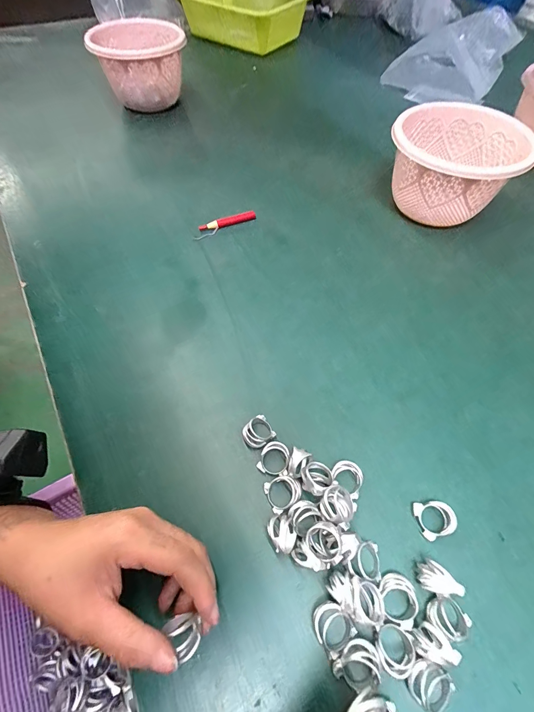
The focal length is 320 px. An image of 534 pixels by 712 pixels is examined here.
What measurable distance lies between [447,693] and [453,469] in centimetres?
13.1

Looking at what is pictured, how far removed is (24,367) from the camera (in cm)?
112.4

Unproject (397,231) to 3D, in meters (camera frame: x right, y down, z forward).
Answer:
(0.165, -0.157, 0.406)

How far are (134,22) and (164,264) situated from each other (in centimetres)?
46.0

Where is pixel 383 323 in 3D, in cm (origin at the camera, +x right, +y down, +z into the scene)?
(12.0, -3.4, 33.3)

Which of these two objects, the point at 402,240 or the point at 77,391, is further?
the point at 402,240

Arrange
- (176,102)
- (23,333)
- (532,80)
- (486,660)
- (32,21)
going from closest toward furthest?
(486,660), (532,80), (176,102), (32,21), (23,333)

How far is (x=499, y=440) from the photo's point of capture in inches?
10.31

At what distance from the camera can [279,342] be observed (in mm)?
318

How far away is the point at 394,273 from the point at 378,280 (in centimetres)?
2.2

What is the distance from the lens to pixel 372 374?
0.300m

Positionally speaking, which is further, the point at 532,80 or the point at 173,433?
the point at 532,80

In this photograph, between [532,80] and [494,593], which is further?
[532,80]

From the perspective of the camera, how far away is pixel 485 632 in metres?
0.200

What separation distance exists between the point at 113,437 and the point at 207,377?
9.1cm

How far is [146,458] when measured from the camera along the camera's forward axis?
25.5 cm

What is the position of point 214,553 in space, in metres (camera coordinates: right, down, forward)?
(-0.035, 0.135, 0.219)

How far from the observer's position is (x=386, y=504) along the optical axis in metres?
0.239

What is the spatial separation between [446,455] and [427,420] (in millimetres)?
30

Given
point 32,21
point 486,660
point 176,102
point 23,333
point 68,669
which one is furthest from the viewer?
point 23,333

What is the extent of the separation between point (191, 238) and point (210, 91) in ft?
1.168

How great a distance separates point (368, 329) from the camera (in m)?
0.328

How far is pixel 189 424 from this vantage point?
27.3cm
